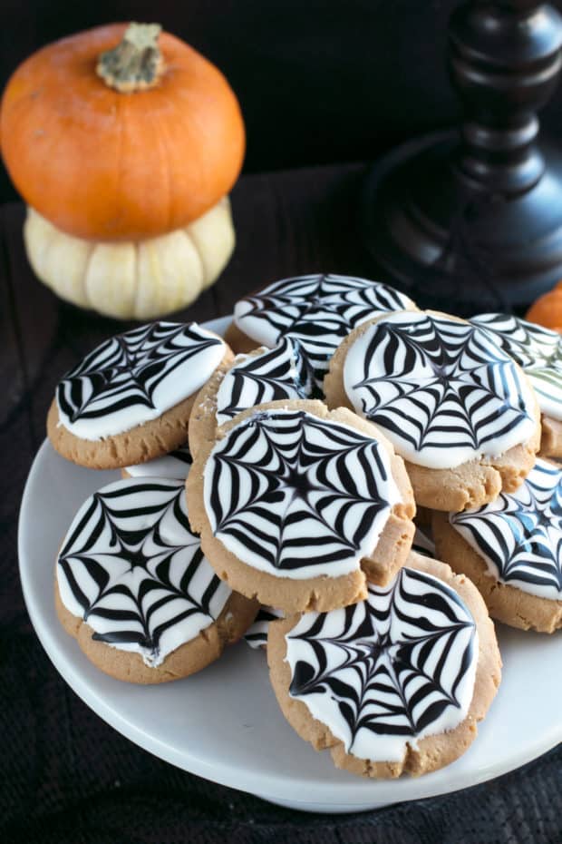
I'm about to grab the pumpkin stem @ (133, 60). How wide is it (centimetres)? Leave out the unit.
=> 2.4
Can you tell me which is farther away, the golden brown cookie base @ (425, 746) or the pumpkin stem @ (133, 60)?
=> pumpkin stem
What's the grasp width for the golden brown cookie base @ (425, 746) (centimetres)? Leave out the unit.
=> 6.6
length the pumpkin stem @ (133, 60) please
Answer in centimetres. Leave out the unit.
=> 3.5
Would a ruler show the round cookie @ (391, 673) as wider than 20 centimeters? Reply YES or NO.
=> NO
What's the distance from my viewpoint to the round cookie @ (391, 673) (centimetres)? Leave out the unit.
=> 46.1
